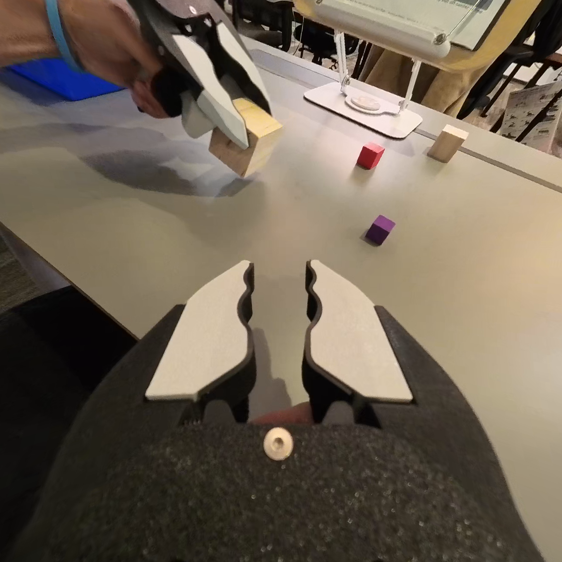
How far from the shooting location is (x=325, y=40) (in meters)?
2.22

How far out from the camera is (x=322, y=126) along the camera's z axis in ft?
1.37

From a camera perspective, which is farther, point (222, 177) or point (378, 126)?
point (378, 126)

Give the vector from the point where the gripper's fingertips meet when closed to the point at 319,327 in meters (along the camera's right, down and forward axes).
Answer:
(0.014, 0.026, -0.061)

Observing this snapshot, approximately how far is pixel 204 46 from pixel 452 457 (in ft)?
1.14

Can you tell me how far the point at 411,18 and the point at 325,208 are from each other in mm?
308

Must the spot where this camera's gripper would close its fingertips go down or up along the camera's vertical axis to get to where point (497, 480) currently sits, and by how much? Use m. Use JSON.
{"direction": "down", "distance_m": 0.050}

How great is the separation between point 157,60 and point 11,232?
197mm

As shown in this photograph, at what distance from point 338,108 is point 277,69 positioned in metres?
0.23

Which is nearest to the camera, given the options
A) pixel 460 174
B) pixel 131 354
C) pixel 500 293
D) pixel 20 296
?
pixel 131 354

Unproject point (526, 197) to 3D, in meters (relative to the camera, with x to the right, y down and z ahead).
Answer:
(0.394, -0.134, 0.378)

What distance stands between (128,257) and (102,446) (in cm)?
18.9

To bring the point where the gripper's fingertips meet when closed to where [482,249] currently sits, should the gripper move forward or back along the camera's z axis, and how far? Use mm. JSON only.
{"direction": "forward", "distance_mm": 142}

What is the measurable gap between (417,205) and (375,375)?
12.73 inches

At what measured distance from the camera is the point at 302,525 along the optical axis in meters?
0.04

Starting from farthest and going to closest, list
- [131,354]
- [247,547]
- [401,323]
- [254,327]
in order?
[401,323] → [254,327] → [131,354] → [247,547]

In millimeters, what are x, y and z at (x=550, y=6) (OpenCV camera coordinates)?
(1246, -1271, 1090)

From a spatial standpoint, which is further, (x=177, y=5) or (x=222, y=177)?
(x=222, y=177)

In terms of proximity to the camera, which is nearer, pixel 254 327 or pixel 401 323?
pixel 254 327

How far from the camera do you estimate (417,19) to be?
325mm

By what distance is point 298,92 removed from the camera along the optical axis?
1.637ft

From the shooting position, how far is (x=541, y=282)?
266 mm

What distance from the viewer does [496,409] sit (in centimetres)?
17.7

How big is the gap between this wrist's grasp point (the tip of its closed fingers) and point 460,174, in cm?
42.2

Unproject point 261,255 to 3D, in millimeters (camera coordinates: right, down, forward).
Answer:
(-19, -25, 230)

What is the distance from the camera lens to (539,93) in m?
1.56

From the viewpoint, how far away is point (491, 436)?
165mm
